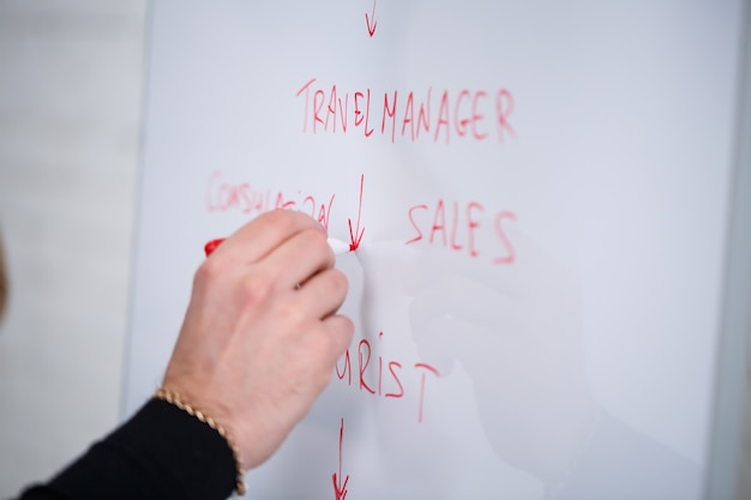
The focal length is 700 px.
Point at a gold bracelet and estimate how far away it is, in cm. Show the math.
Pixel: (211, 423)
Endpoints: (163, 387), (246, 489)
Span in pixels = √((246 − 163)² + (489 − 387)²) = 132 px
Physical span ≈ 6.4 cm
Depth = focal length × physical span / span in pixels = 700 × 6.4 / 132 = 33.9 cm
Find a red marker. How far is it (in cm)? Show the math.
Pixel: (331, 242)
Endpoints: (204, 246), (348, 246)
Span in pixels = 348 − 204 = 144 px
Physical span ≈ 8.3 cm
Depth = focal length × physical span / span in pixels = 700 × 8.3 / 144 = 40.3 cm
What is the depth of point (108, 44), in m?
0.563
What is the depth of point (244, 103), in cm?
44.9
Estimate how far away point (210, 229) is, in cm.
46.9
